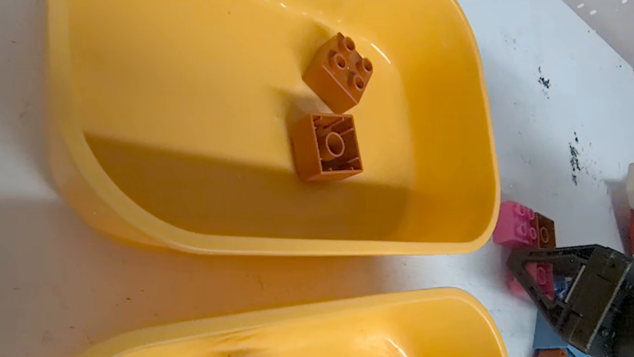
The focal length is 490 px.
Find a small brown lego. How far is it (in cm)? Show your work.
Pixel: (339, 70)
Edges: (318, 50), (361, 96)
Size in pixels = sqrt((361 - 318)**2 + (96 - 50)**2) = 63 px
Physical size ~ 3.5 cm
Distance from the camera = focal length * physical size / size in pixels = 490 * 3.5 / 63 = 27.2 cm
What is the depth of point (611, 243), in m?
0.599
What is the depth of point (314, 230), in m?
0.279
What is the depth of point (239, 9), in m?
0.271
